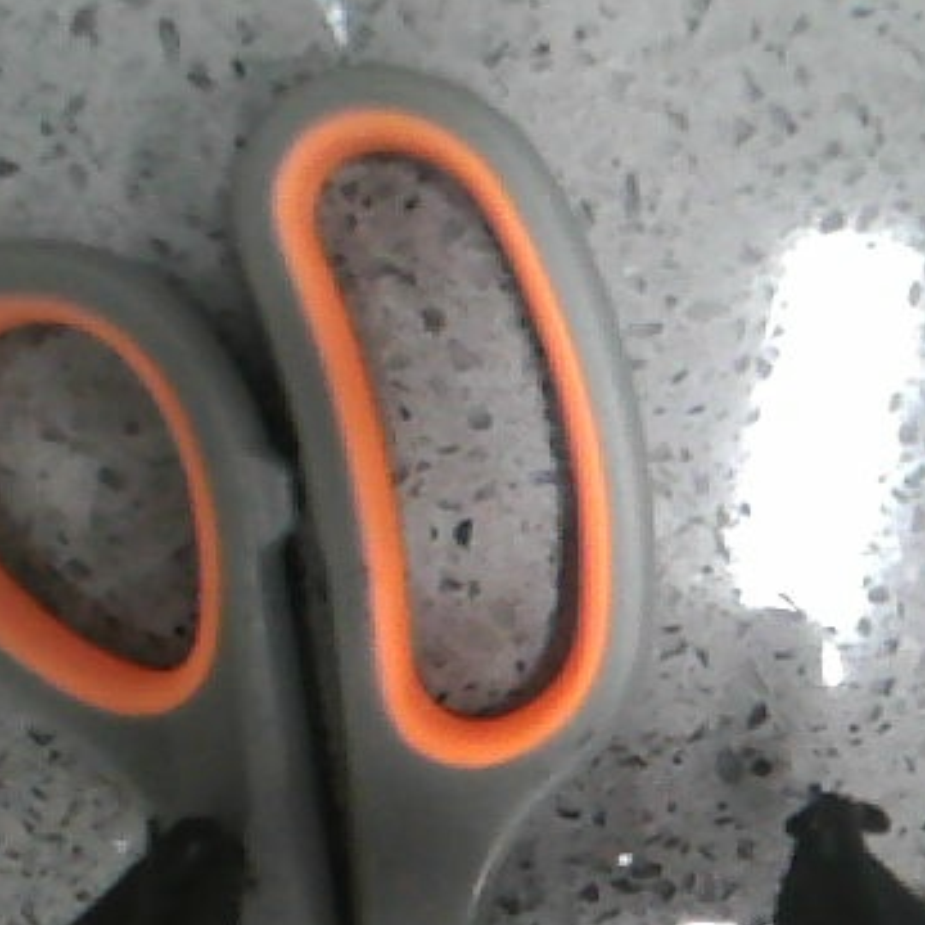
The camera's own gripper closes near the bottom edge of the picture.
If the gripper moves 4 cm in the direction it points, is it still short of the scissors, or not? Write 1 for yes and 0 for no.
0
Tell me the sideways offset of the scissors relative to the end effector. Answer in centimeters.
Left by 2.1 cm.
